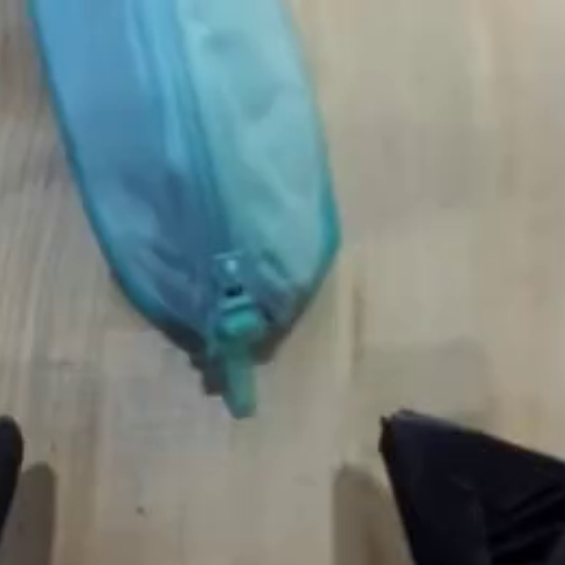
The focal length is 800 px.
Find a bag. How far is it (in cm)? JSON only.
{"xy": [179, 85], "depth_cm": 20.2}
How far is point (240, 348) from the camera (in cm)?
23.9
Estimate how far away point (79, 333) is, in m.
0.277
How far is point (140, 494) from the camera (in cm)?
26.9
